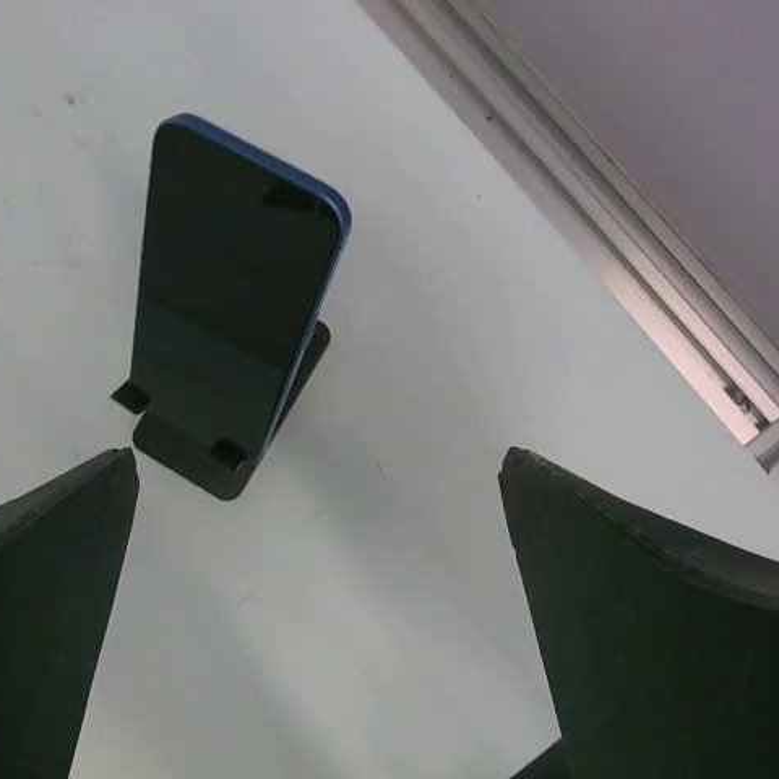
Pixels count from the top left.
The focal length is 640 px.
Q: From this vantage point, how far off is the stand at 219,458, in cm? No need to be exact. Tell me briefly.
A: Depth: 30 cm.
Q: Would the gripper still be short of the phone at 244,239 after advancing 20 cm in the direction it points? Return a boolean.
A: false
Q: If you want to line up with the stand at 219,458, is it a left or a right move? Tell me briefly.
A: left
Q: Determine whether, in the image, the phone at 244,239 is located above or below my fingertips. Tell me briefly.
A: The phone at 244,239 appears above the fingertips in the image.
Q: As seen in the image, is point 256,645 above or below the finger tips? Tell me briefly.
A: Point 256,645 appears below the finger tips in the image.
